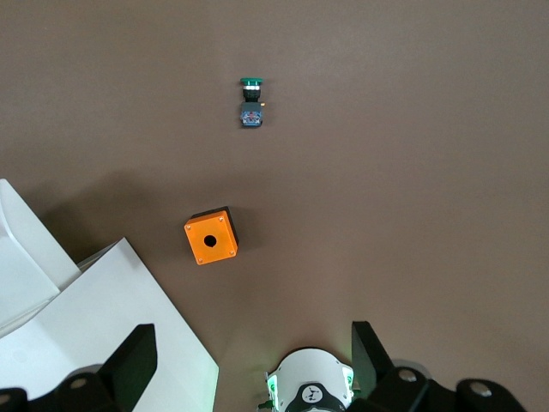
- nearer item, the spot at pixel (75, 91) vs the spot at pixel (321, 298): The spot at pixel (75, 91).
